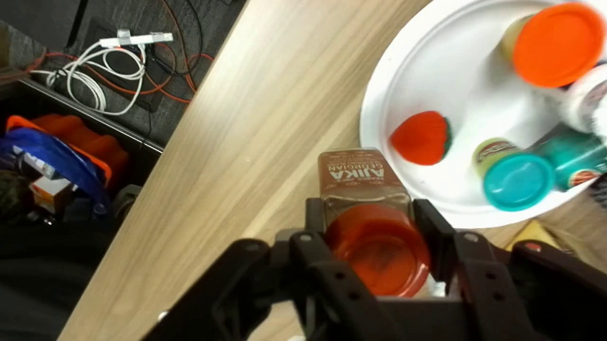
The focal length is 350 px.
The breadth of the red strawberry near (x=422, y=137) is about 5 centimetres.
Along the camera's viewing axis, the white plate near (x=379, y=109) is 29 centimetres out.
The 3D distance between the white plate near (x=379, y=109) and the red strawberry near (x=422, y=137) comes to 5 centimetres.
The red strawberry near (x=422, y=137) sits 30 centimetres from the camera.
